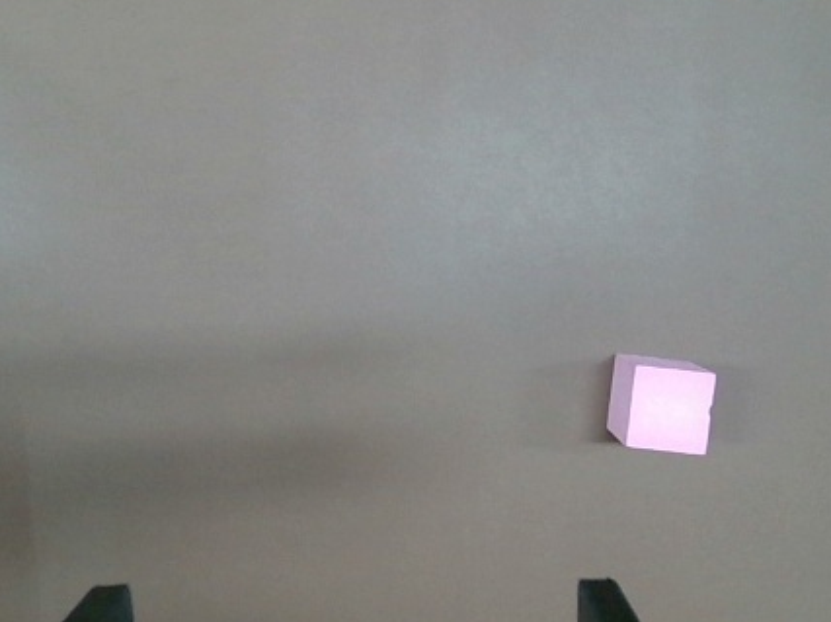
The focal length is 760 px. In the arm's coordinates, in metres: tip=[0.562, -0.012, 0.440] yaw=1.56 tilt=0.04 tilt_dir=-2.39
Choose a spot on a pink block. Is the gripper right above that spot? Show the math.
Pink block: at (662, 396)
Spot straight below the gripper: (407, 345)
Gap right in the image ~ 0.187 m
Gap up in the image ~ -0.034 m
Image right, in the arm's axes = (cos(yaw), sin(yaw)) = (cos(1.56), sin(1.56)) = (0.011, 1.000)
Image up, in the arm's axes = (-sin(yaw), cos(yaw)) = (-1.000, 0.011)
Move = gap right * image right + gap up * image up = 0.187 * (0.011, 1.000) + (-0.034) * (-1.000, 0.011) = (0.036, 0.187) m
Target = tip + move = (0.562, -0.012) + (0.036, 0.187) = (0.598, 0.175) m
Distance to move = sqrt(0.036**2 + 0.187**2) = 0.190 m
Lined up (within 0.02 m)? 0.190 >= 0.02, so no
